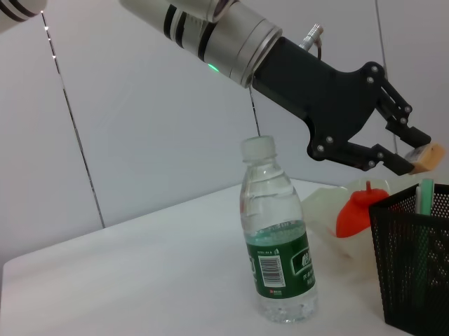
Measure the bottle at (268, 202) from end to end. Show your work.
Real size ≈ 17.7 cm
Edge pixels: (255, 137), (293, 321)
Apparent size = √((293 - 255)² + (321 - 137)²) = 188 px
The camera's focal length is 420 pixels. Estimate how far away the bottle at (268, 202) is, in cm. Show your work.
Distance from the camera = focal length × real size / apparent size = 420 × 17.7 / 188 = 39.5 cm
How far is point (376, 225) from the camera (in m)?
0.35
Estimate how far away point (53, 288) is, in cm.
62.0
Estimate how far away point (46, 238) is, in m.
0.85
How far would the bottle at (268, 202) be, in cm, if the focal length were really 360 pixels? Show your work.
Distance from the camera = focal length × real size / apparent size = 360 × 17.7 / 188 = 33.9 cm
